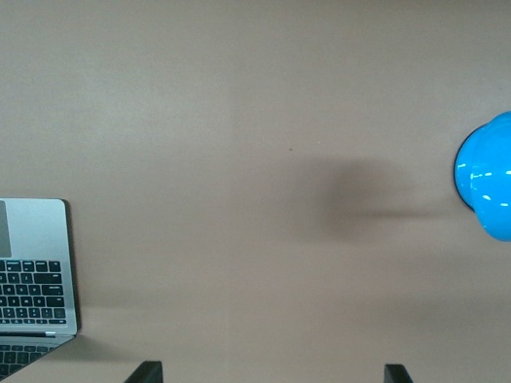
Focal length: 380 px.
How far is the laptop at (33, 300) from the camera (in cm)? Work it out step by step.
Physical span ≈ 23.6 cm
Edge pixels: (33, 199), (33, 361)
Span in pixels = 361 - 199 = 162 px
Depth = focal length × physical span / span in pixels = 380 × 23.6 / 162 = 55.4 cm
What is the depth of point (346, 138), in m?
0.541
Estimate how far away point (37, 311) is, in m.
0.568
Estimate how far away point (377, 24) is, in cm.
51.5
